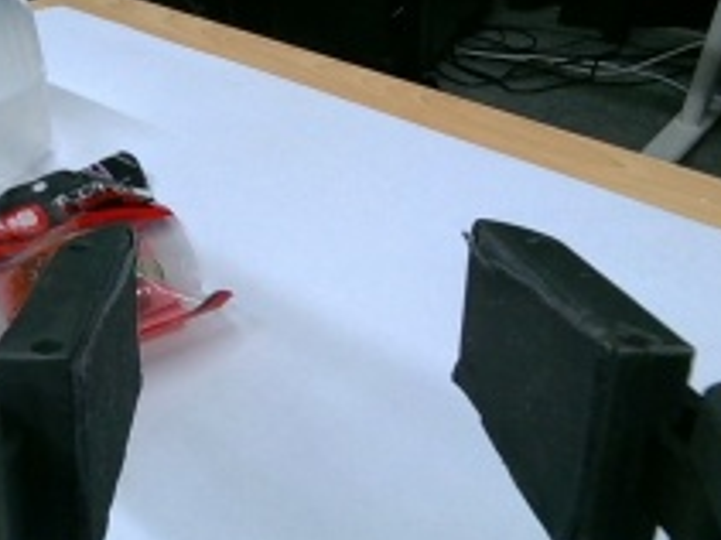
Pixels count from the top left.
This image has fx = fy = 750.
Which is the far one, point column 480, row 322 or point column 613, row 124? point column 613, row 124
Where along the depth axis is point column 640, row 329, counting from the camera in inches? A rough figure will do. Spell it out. three inches
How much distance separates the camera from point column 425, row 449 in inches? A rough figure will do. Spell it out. eleven inches
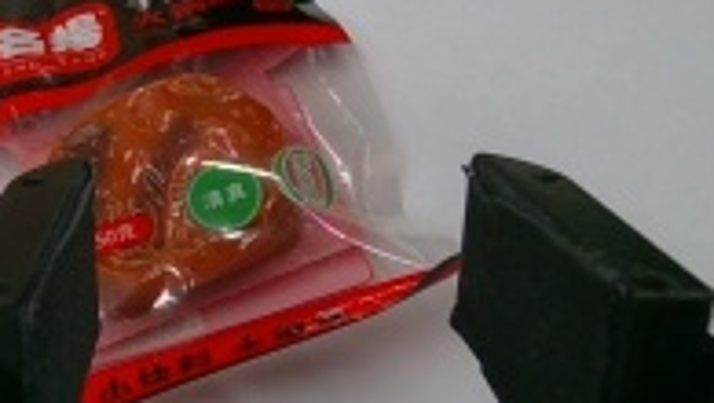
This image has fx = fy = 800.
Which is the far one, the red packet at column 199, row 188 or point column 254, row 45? point column 254, row 45
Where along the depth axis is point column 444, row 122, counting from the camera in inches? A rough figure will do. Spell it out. eight inches
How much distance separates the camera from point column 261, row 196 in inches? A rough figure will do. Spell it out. seven inches
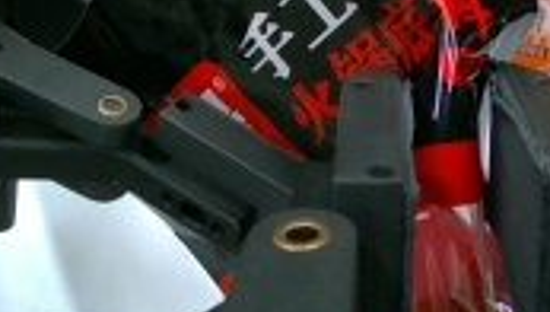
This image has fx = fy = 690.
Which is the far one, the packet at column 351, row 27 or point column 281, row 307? the packet at column 351, row 27
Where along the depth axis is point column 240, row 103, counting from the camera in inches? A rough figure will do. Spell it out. four inches
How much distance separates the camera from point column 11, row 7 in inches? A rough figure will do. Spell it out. six inches
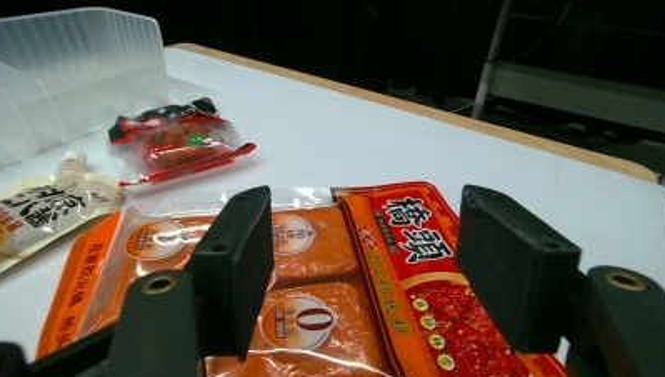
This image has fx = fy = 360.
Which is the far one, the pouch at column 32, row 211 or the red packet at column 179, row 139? the red packet
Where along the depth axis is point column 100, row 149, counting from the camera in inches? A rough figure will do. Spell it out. fourteen inches
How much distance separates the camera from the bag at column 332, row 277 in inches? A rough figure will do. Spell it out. eight inches
